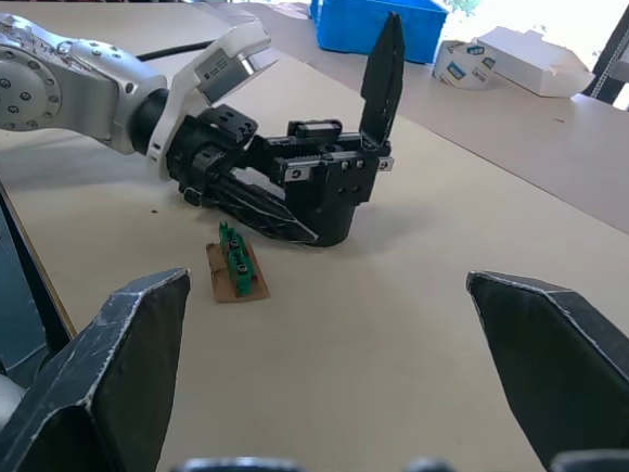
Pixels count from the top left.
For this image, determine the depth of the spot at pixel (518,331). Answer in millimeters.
About 83 mm from the camera.
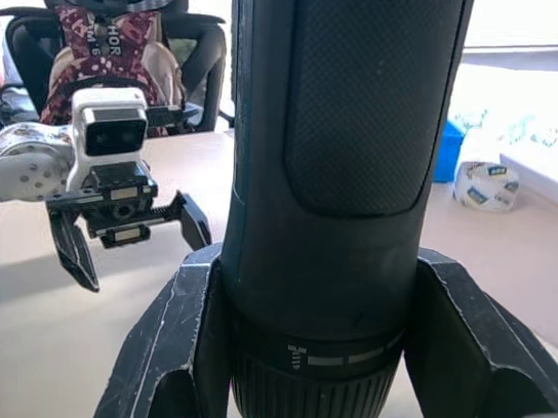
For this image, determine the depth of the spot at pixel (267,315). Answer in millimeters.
About 72 mm from the camera.
